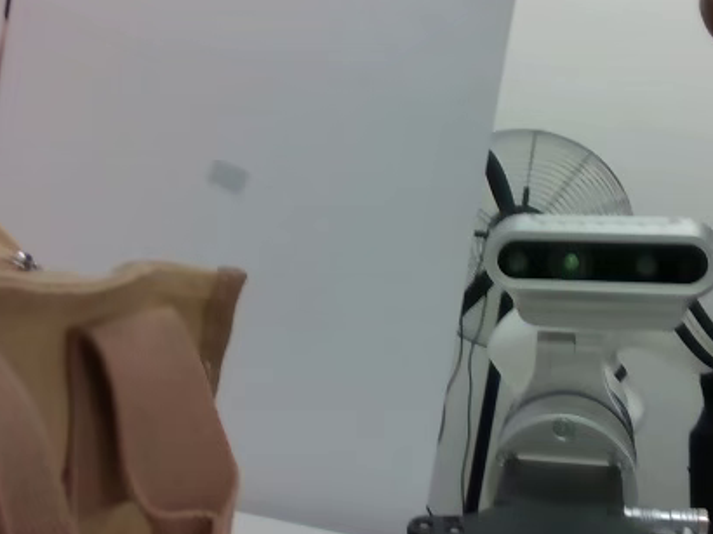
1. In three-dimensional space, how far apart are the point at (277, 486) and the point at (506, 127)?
About 58.4 in.
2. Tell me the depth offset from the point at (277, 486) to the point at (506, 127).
Depth difference is 53.5 in.
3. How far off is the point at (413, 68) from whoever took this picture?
Roughly 32.8 in from the viewpoint.
